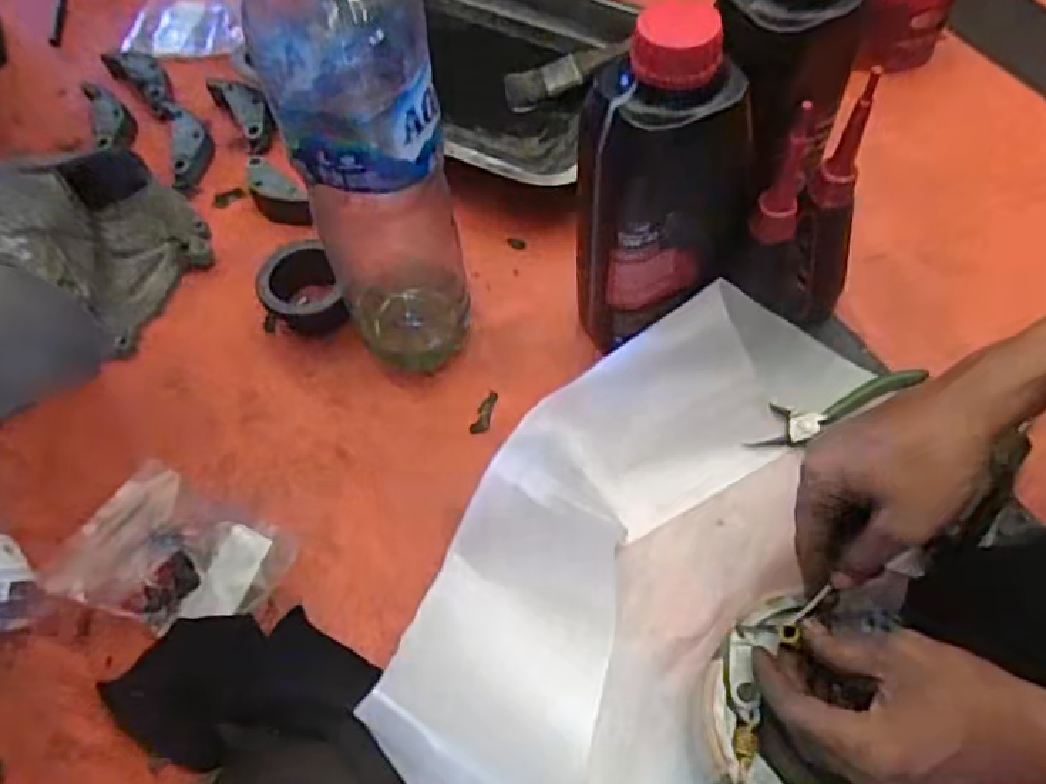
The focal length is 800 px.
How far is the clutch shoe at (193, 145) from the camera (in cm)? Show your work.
Edge pixels: (180, 105), (189, 196)
Real span parallel to the image plane ~ 7.9 cm
Span in pixels = sqrt((189 - 180)**2 + (196 - 105)**2) = 91 px
Depth = focal length * real span / span in pixels = 800 * 7.9 / 91 = 69.5 cm
